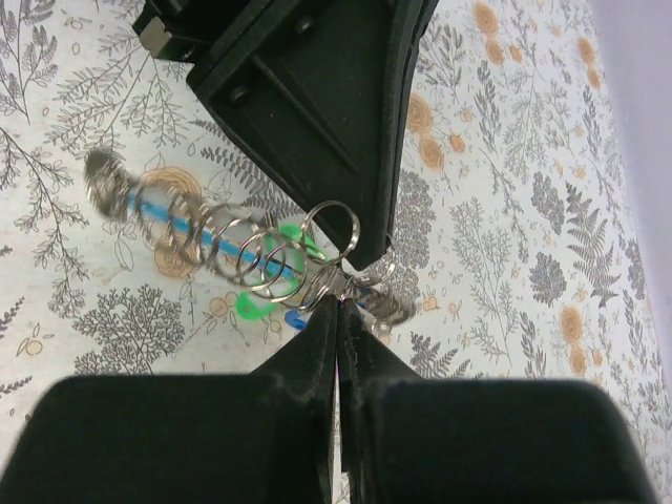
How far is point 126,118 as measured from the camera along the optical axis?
0.261 m

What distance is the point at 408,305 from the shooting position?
1.118 feet

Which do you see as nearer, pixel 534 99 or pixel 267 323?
pixel 267 323

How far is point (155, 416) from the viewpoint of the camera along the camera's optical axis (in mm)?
32

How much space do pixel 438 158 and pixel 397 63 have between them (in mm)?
287

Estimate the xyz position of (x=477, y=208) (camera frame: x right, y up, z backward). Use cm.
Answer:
(13.6, 4.8, -40.6)

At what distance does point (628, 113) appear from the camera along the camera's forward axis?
22.61 inches

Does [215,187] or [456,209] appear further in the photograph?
[456,209]

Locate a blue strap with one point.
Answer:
(173,215)

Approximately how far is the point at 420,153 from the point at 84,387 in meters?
0.374

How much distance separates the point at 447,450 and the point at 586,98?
643mm

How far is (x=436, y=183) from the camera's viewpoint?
384 mm

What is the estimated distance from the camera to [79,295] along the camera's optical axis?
0.769 ft

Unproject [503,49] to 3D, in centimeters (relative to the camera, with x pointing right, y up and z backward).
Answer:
(18.8, 23.8, -46.8)

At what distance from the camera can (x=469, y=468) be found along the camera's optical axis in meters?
0.030

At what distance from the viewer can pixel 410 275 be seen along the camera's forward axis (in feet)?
1.157

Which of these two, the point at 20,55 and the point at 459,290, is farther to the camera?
the point at 459,290

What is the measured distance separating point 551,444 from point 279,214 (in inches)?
11.12
